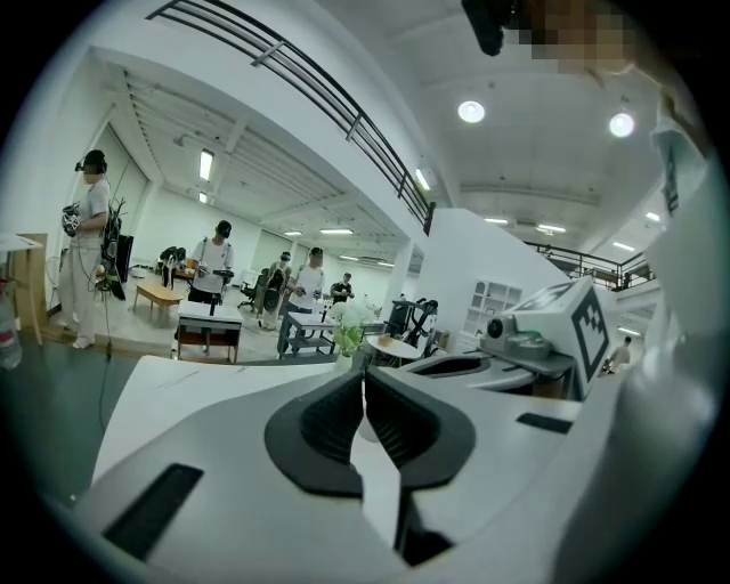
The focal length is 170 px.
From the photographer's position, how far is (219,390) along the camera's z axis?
311mm

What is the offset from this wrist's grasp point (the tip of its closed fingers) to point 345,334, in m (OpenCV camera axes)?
(-0.056, 0.086, 0.366)

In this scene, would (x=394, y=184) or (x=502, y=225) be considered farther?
(x=502, y=225)

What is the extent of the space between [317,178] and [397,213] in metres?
1.495

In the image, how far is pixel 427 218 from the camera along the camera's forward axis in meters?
4.273

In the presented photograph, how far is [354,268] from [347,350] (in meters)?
5.275

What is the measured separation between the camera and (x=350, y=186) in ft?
7.048

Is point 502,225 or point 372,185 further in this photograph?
point 502,225

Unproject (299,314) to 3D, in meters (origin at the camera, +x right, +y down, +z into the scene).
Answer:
(-0.885, 0.402, 2.345)

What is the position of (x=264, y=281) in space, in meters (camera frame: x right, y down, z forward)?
(-2.420, -0.120, 3.929)

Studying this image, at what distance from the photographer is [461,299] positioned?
335.7 centimetres

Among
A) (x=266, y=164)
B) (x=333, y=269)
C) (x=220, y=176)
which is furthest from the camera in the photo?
(x=333, y=269)

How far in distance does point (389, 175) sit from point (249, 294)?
14.132ft

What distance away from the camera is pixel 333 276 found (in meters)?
5.723

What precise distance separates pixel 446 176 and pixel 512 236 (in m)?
2.952

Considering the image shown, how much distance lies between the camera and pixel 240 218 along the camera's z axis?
4555mm

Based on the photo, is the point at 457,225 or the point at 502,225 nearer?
the point at 457,225

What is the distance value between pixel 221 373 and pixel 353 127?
301.8 centimetres

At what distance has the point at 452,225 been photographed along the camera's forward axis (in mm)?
3854

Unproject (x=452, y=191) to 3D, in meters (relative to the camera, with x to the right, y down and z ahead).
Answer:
(3.169, -3.332, 5.167)

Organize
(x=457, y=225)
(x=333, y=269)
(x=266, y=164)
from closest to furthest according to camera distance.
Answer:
(x=266, y=164) → (x=457, y=225) → (x=333, y=269)

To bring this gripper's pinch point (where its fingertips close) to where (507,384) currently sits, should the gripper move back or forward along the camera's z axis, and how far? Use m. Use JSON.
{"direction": "back", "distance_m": 0.041}

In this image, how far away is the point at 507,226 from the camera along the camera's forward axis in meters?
6.038

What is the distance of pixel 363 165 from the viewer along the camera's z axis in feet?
6.797

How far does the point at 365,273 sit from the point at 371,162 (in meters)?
3.525

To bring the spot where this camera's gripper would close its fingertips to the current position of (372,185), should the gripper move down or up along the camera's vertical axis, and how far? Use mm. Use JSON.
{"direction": "up", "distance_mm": 1521}

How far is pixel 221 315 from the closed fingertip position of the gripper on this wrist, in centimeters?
180.7
